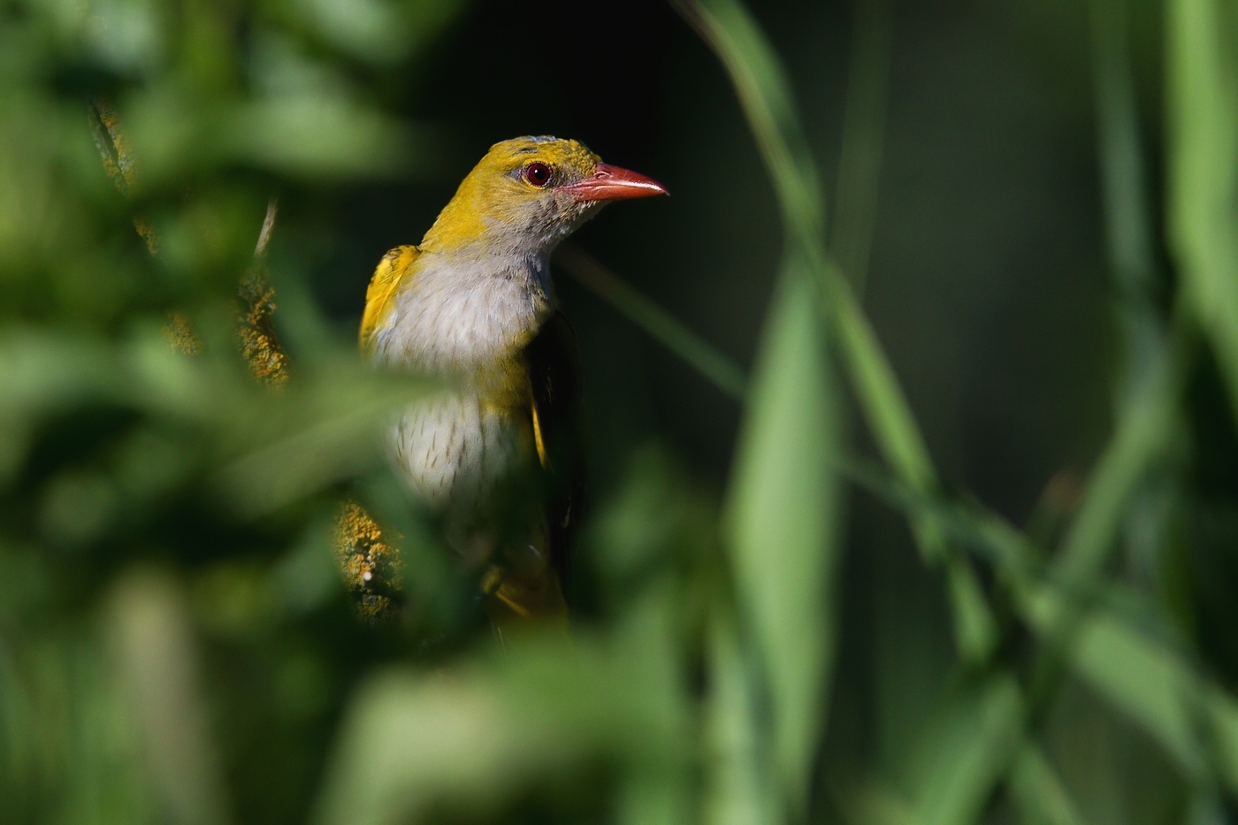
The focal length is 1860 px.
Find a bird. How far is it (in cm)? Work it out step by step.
Position in the image: (497, 365)
Edges: (489, 614), (504, 142)
Apparent size = √((504 - 489)² + (614 - 142)²) = 472 px
Actual size ≈ 13.5 cm
Depth = focal length × actual size / apparent size = 1860 × 13.5 / 472 = 53.2 cm
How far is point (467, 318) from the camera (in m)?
0.52
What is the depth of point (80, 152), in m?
0.30
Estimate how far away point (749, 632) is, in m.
0.33
